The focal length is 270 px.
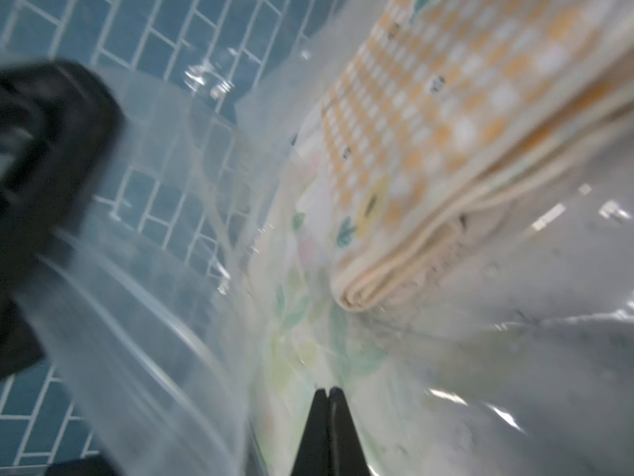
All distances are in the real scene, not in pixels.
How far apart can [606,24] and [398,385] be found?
19.2cm

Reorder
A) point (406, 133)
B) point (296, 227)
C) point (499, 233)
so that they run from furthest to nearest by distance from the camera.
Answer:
point (296, 227) → point (406, 133) → point (499, 233)

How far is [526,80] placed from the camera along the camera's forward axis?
0.454ft

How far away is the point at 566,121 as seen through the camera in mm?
125

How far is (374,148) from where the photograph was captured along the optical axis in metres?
0.251

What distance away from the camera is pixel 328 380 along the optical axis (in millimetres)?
218

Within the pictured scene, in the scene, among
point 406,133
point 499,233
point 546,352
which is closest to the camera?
point 546,352

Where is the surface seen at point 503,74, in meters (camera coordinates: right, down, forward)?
(0.106, -0.086, 0.151)

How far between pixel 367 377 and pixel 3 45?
572mm

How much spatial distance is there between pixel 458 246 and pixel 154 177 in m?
0.481

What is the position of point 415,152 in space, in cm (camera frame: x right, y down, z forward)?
(7.2, -5.7, 19.4)

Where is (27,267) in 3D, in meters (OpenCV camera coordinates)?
(-0.077, 0.007, 0.073)

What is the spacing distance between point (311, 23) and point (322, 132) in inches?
11.60

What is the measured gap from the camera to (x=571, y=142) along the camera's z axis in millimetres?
129

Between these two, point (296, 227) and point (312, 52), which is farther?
point (312, 52)

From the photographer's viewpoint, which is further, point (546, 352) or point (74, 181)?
point (546, 352)

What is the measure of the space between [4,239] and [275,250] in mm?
341

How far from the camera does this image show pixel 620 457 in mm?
89

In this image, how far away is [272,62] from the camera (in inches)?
20.43

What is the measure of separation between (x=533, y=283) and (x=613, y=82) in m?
0.087

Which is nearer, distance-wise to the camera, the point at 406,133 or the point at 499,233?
the point at 499,233

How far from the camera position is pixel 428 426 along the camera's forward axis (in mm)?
144

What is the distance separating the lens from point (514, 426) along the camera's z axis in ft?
0.378
